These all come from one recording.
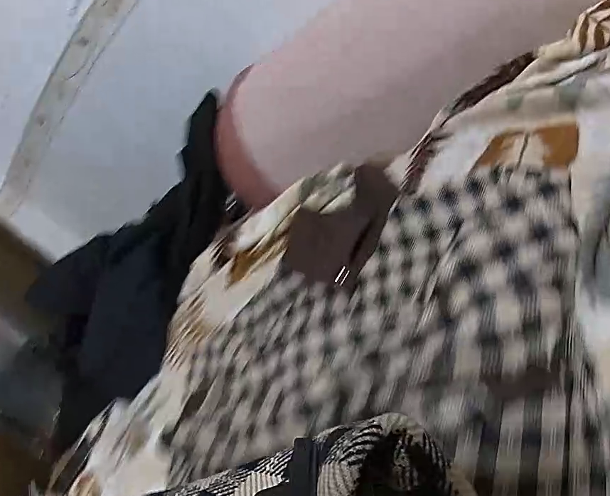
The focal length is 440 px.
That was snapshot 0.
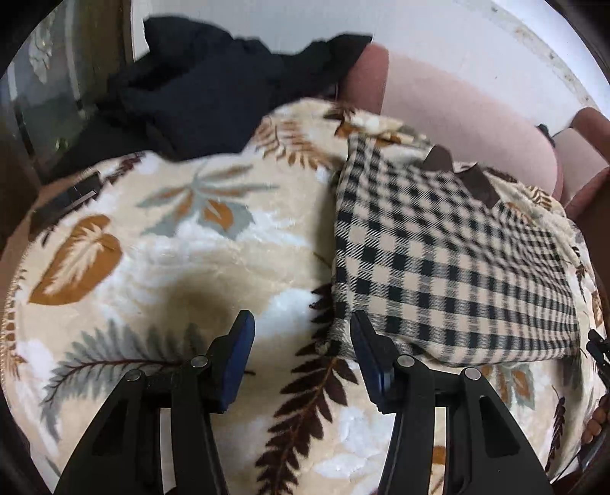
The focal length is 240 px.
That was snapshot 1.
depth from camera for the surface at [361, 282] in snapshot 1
17.5 cm
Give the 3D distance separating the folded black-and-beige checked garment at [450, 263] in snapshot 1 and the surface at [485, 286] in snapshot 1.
4.8 cm
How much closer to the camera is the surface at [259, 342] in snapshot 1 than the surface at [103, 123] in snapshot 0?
86.4 cm
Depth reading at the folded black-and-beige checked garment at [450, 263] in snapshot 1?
17.8 cm
